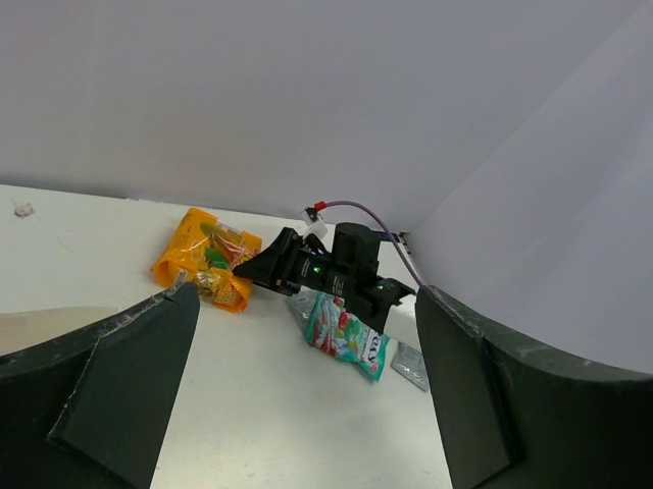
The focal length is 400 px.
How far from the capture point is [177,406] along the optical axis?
21.71 inches

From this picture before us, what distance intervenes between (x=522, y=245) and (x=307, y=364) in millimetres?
534

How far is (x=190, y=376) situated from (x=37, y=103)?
0.440m

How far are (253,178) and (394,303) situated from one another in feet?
1.278

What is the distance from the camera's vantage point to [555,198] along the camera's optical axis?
81.1 cm

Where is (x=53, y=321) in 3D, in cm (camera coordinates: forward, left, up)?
(54.0, 36.1, -10.0)

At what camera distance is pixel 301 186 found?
0.849 m

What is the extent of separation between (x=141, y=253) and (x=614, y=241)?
838mm

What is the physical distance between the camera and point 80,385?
79 mm

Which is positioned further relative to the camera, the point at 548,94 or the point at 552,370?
the point at 548,94

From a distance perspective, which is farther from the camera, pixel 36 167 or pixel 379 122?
pixel 379 122

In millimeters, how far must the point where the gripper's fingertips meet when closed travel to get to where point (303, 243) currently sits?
523

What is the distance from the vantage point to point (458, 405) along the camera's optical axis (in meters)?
0.103

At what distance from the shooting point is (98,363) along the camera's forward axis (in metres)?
0.085

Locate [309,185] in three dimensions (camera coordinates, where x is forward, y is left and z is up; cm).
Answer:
(85.4, 1.9, 13.3)

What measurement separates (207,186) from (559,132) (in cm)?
71.7

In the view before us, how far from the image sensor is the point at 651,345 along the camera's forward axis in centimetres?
67.0

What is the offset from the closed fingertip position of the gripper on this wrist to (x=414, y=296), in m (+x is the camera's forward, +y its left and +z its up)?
(0.433, -0.145, -0.054)

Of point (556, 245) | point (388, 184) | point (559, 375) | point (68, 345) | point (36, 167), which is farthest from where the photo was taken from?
point (388, 184)

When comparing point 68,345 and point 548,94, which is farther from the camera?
point 548,94

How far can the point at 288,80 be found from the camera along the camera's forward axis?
2.088ft

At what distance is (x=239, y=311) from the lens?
69.5cm

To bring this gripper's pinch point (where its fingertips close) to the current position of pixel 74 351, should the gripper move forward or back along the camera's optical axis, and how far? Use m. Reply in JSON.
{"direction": "back", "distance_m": 0.067}

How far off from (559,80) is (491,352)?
93.0cm

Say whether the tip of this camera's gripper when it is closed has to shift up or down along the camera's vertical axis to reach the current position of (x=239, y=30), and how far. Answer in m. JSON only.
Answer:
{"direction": "up", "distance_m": 0.319}

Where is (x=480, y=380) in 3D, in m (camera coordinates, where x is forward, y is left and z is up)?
(0.089, -0.036, -0.030)

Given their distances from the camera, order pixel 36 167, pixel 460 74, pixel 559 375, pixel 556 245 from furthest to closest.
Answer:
pixel 556 245, pixel 460 74, pixel 36 167, pixel 559 375
